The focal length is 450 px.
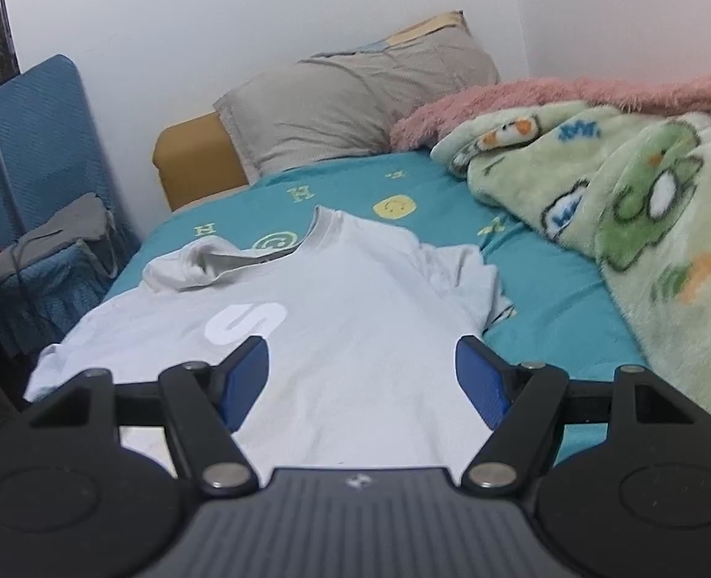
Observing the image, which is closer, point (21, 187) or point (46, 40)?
point (46, 40)

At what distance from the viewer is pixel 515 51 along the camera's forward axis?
1121mm

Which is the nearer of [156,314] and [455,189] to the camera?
[156,314]

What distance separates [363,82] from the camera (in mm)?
958

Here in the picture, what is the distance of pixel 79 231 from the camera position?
3.226 feet

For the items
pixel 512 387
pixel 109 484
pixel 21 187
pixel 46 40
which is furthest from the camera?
pixel 21 187

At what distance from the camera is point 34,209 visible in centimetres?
115.4

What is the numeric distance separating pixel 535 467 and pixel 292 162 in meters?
0.95

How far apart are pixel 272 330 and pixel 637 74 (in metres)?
0.83

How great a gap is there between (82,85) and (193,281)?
0.95 metres

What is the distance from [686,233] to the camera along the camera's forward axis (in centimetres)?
28.6

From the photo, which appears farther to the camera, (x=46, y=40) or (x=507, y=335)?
(x=46, y=40)

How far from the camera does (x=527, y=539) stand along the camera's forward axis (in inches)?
1.82

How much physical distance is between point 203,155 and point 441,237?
0.71m

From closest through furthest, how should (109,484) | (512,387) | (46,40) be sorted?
1. (109,484)
2. (512,387)
3. (46,40)

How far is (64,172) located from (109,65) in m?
0.35

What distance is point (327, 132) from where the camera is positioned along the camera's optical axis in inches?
37.67

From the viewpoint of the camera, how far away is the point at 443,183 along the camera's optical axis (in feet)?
2.46

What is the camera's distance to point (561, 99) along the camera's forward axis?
653mm

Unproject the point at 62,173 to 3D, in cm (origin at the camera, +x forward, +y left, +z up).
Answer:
(113.1, 88.6, 32.2)

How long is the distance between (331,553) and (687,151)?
1.562 ft

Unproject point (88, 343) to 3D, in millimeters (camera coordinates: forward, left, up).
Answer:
(525, 351, -80)

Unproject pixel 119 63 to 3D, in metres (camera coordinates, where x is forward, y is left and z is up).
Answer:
(1.045, 0.678, 0.619)
